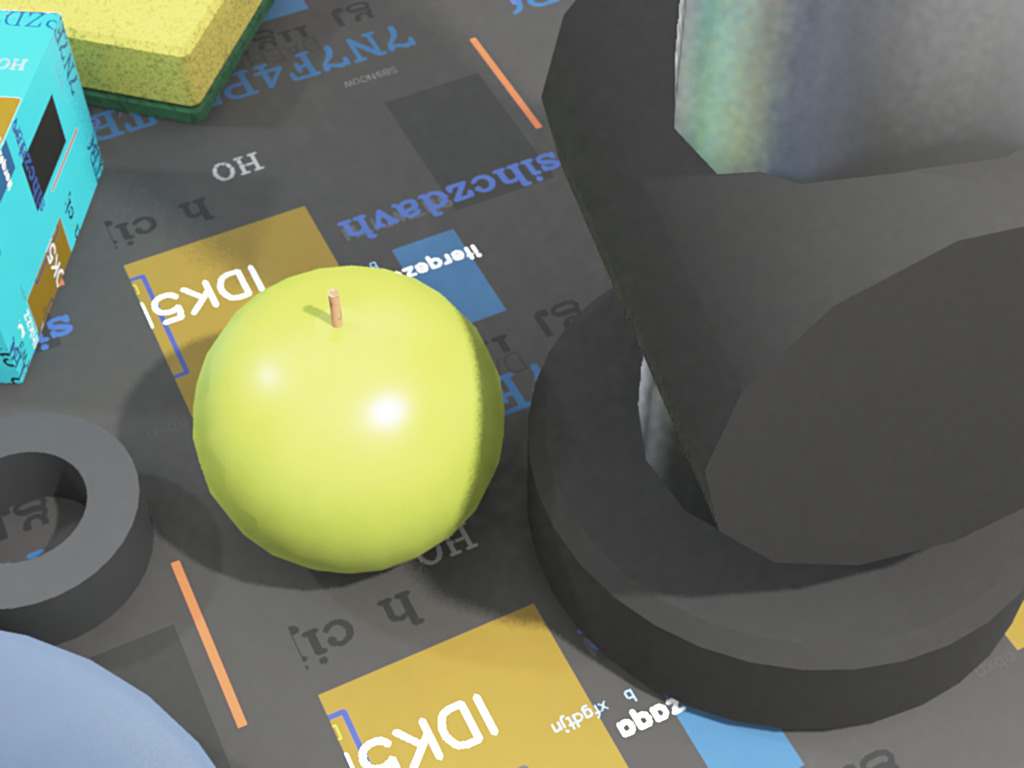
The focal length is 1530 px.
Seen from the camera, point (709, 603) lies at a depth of 13 inches.
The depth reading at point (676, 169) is 11 inches.
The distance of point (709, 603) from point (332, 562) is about 3 inches.
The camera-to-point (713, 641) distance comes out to 13 inches.
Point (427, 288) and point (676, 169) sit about 4 inches from each other.
